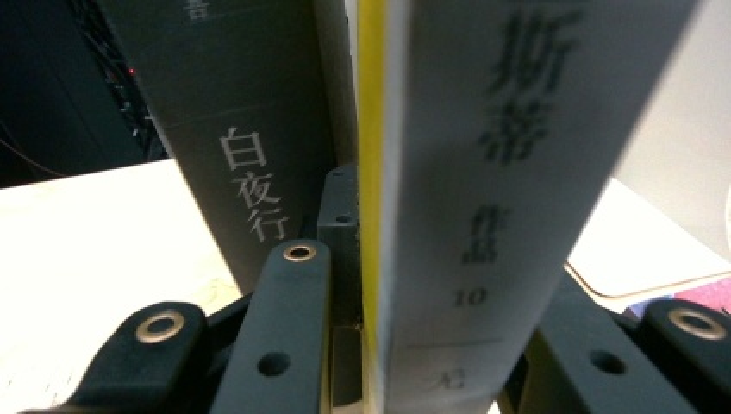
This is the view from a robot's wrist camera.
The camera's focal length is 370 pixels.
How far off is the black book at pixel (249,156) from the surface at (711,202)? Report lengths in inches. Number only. 12.1
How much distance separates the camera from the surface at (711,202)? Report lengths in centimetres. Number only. 24.9
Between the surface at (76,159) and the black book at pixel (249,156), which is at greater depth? surface at (76,159)
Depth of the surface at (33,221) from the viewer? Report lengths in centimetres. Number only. 28.1
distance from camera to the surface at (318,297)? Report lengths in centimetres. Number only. 6.3
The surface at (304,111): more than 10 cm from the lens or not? no
